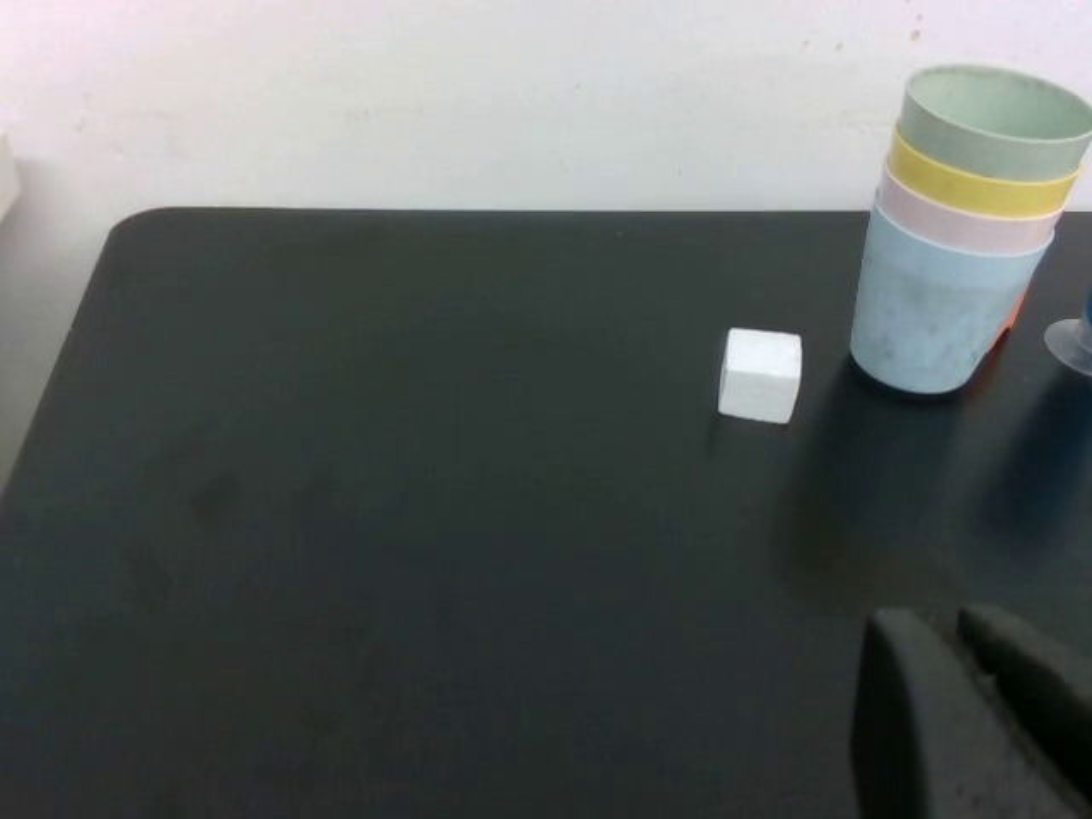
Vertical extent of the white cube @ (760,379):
1 inch
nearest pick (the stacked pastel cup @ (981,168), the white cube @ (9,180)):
The stacked pastel cup
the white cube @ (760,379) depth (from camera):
19 inches
